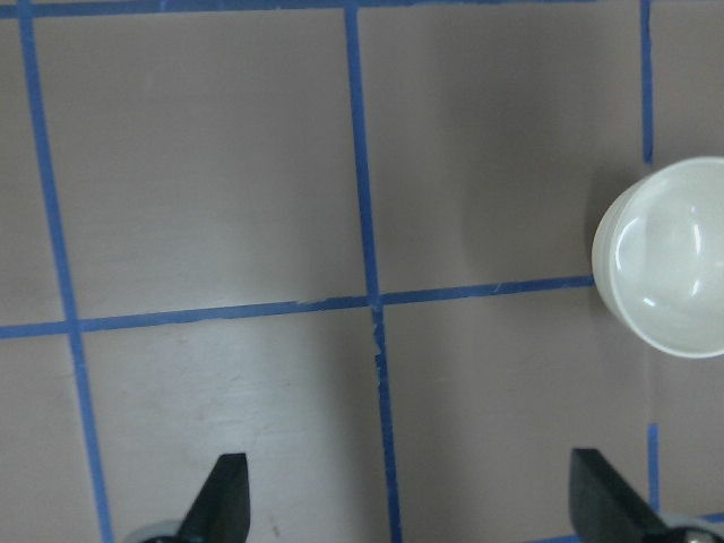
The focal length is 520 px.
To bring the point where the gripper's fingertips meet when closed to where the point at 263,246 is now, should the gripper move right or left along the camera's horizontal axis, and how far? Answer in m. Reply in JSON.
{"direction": "left", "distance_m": 0.094}

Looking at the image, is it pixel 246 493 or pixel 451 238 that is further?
pixel 451 238

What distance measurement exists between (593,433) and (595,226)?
0.184 m

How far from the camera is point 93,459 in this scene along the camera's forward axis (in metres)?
0.425

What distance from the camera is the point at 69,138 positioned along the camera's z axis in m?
0.397

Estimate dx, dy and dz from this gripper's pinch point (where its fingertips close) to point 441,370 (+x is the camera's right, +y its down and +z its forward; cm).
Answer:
(5.3, 2.5, 28.7)

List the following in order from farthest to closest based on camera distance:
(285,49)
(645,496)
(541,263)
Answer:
(645,496), (541,263), (285,49)

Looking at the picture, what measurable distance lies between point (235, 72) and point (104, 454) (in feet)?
1.057

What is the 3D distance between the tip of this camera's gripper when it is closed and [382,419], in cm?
29.4

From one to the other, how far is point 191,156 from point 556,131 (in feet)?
0.969

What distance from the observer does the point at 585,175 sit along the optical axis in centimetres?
44.2

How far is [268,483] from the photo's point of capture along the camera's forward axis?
1.452ft

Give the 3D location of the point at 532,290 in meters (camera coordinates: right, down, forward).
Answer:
(0.143, 0.014, 0.448)

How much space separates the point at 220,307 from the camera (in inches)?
16.60

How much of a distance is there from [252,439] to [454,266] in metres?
0.221

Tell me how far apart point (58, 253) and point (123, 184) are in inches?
2.90

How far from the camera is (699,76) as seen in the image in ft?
1.455

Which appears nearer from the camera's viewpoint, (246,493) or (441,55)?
(246,493)

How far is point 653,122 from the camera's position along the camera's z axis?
1.456 ft

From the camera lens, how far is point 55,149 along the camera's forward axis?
0.396m

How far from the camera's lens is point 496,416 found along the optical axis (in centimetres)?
45.6

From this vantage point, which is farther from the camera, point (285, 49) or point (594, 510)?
point (285, 49)

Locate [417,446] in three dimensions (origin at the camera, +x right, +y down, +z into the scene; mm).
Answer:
(46, 149, 452)

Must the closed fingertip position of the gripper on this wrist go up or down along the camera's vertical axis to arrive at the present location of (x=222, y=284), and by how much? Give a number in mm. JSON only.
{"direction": "up", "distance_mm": 49}

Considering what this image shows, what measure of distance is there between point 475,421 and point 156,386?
268 millimetres

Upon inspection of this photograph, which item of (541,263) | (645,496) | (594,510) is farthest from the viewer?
(645,496)

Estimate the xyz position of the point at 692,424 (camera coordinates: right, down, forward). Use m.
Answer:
(0.299, 0.138, 0.477)
